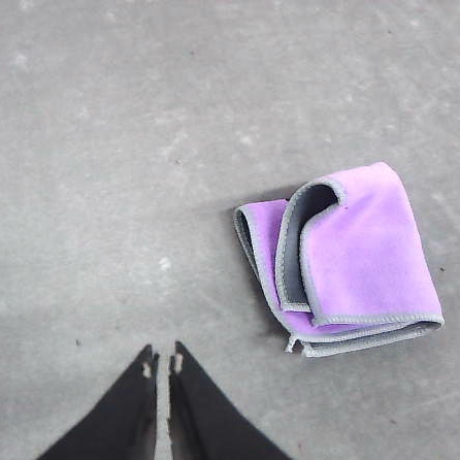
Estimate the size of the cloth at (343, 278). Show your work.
Real size: about 12.6 cm
Endpoints: (311, 181), (367, 348)
Size in the image = sqrt((367 - 311)^2 + (348 - 181)^2) = 176 px
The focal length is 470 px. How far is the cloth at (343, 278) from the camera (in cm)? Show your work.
Distance = focal length * real size / size in the image = 470 * 12.6 / 176 = 33.6 cm
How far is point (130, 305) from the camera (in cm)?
33.5
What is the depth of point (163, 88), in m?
0.43
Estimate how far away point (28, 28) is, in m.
0.45
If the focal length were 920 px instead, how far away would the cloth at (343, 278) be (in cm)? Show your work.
Distance = focal length * real size / size in the image = 920 * 12.6 / 176 = 65.9 cm
